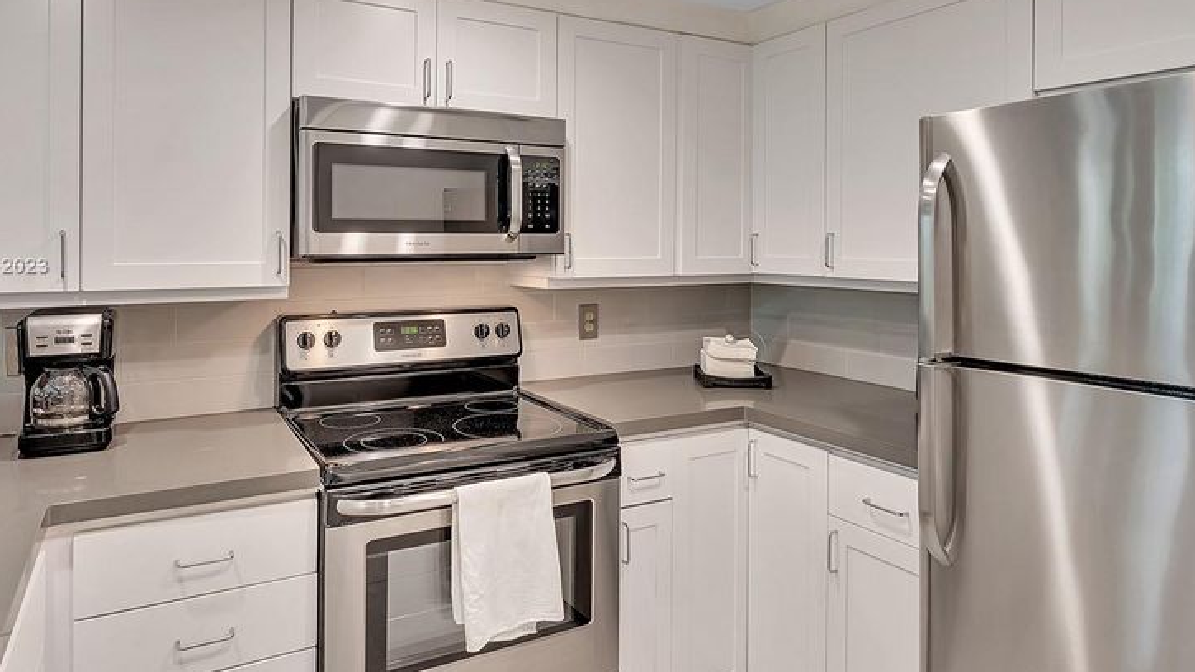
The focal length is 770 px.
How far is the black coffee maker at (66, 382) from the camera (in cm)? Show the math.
Endpoints: (67, 307), (66, 454)
Actual size ≈ 34.2 cm
Size in pixels = √((67 − 66)² + (454 − 307)²) = 147 px
Distance = focal length × actual size ÷ size in pixels = 770 × 34.2 ÷ 147 = 179.1 cm
